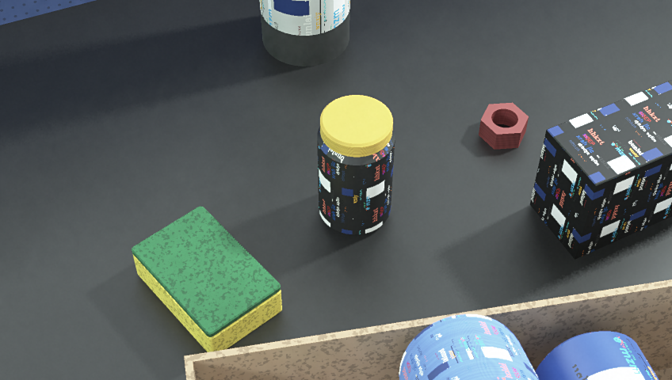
**how far away is the sponge at (208,279) from the camera in this shot
Report lengths in centimeters.**
82.3

**Tell me the distance between the jar at (355,164) and the nut at (502,134). Report lengths in centimeters.**
18.5

**Checking: how far is the nut at (502,134) from my camera right now? Report lengths in centimeters.**
94.5

**Tell me the distance from the camera to the jar at (355,164). Report lengths in centimeters.**
82.1

**Find which of pixel (100,23) and pixel (131,269) lies farther from the camera.**
pixel (100,23)

**Measure the straight-line distance from pixel (235,305) to pixel (614,283). Report lengths in centimeters.**
31.2

